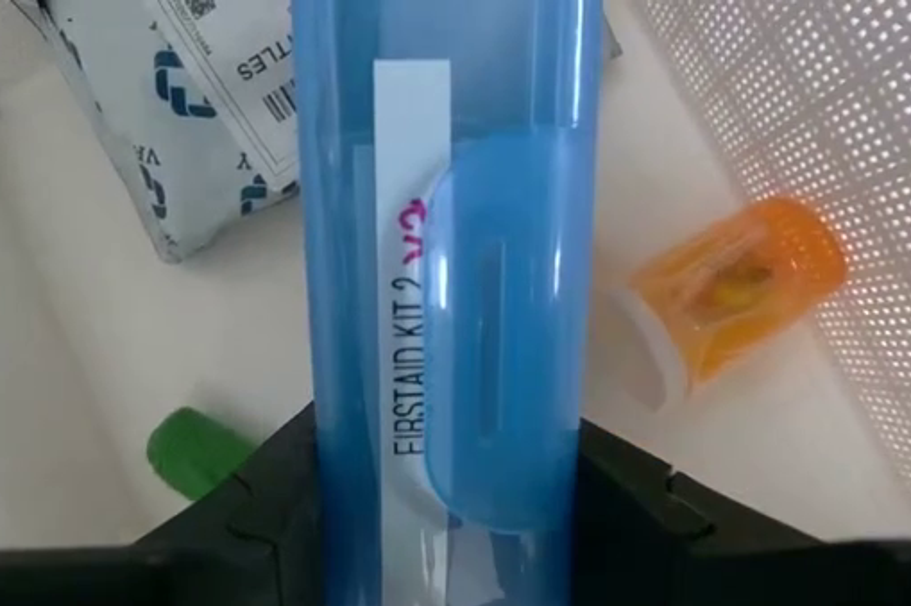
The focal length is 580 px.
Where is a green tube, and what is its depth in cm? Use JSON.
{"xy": [201, 453], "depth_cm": 20.1}
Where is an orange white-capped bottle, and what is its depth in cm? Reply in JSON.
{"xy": [727, 285], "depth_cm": 18.1}
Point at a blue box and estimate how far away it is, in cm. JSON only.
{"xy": [451, 213], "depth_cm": 6.9}
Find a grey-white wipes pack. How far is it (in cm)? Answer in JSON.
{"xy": [172, 108], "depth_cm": 17.9}
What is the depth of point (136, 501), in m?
0.222
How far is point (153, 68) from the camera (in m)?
0.178
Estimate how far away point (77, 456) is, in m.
0.218
